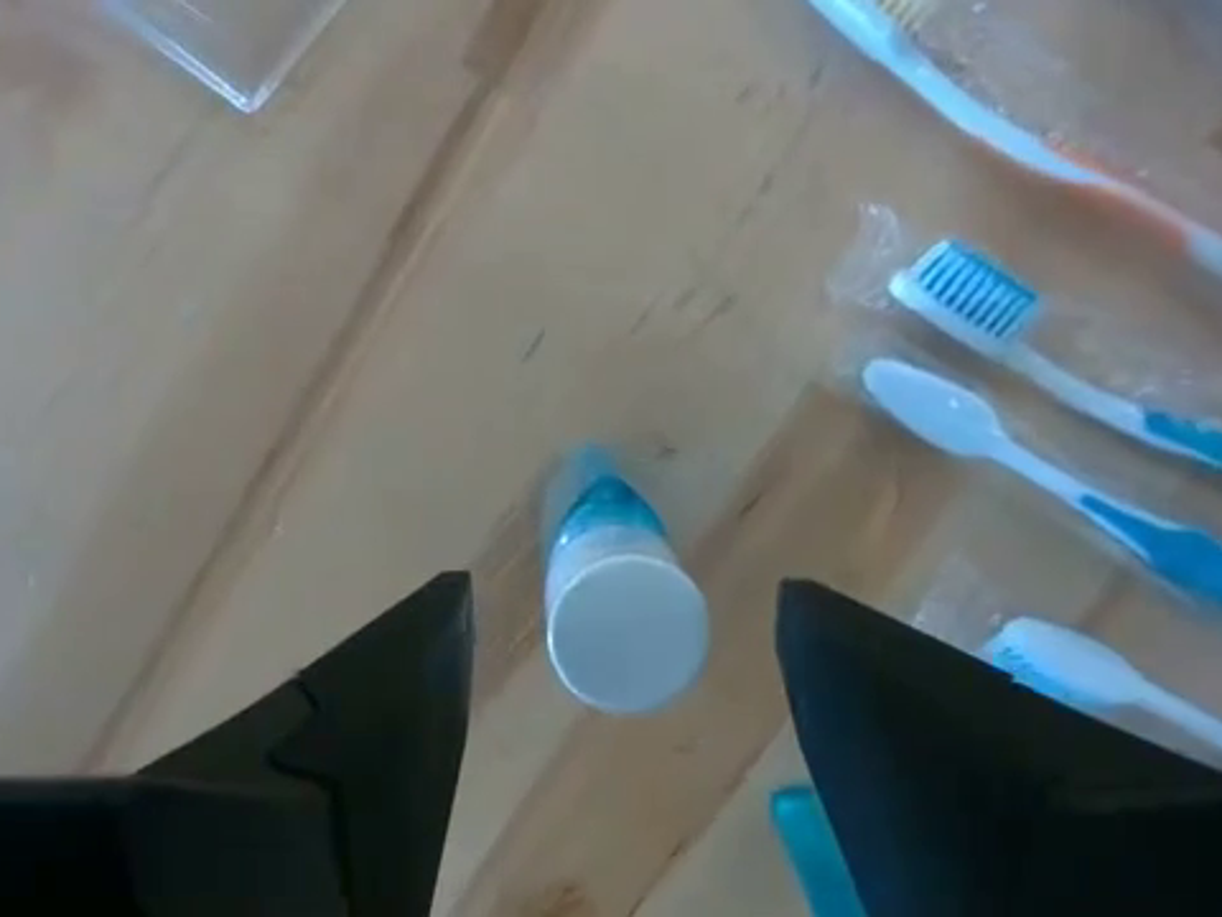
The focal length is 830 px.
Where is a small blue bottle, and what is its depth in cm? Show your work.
Pixel: (619, 587)
Endpoints: (544, 621), (670, 550)
Size in the image = sqrt((670 - 544)^2 + (621 - 550)^2) = 145 px
Actual size: about 1.9 cm
Depth = focal length * actual size / size in the image = 830 * 1.9 / 145 = 10.9 cm
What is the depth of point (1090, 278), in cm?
18.9
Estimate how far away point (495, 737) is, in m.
0.209
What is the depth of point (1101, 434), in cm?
19.1
